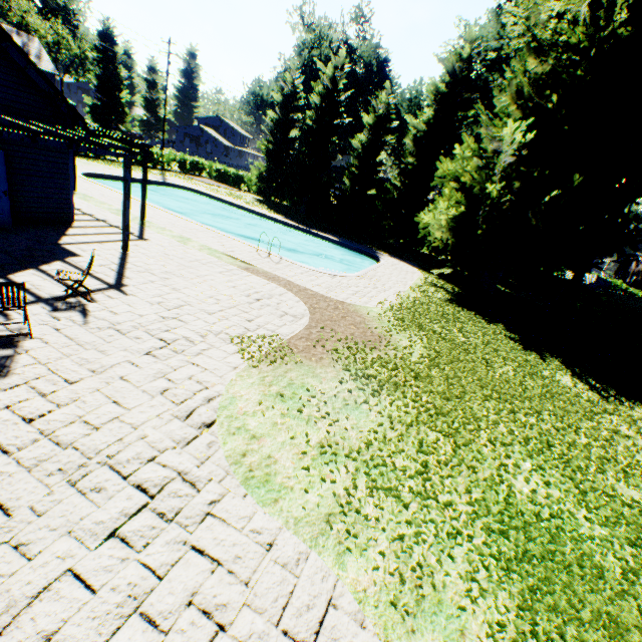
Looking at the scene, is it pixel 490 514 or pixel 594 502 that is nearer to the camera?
pixel 490 514

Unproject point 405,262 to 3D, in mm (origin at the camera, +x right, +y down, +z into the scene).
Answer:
(6379, -4416, 24156)

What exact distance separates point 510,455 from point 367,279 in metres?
11.1

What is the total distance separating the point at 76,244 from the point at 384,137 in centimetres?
2766

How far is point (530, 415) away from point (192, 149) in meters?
83.8

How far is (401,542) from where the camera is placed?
4.29 metres

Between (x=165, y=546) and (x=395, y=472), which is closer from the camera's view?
(x=165, y=546)

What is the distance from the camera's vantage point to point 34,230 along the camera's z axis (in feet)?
34.0

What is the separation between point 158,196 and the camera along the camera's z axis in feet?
89.3

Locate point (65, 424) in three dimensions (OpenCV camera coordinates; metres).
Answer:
(-3.57, 1.45, 4.48)

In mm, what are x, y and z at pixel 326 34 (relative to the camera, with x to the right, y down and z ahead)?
(752, -39033, 43750)

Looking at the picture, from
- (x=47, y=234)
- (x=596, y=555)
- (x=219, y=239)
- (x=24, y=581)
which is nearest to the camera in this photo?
(x=24, y=581)

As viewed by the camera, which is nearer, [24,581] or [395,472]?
[24,581]

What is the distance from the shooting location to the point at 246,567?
3.54 m

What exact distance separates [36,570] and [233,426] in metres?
2.64

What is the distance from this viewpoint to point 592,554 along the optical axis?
489 centimetres

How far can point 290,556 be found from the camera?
376 centimetres

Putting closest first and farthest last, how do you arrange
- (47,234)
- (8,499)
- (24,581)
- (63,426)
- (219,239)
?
(24,581) < (8,499) < (63,426) < (47,234) < (219,239)

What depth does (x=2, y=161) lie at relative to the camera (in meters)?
9.13

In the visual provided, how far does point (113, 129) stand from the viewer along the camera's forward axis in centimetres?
5353

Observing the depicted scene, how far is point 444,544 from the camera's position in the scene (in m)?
4.44

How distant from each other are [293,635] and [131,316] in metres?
6.70

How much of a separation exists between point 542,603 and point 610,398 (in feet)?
31.8
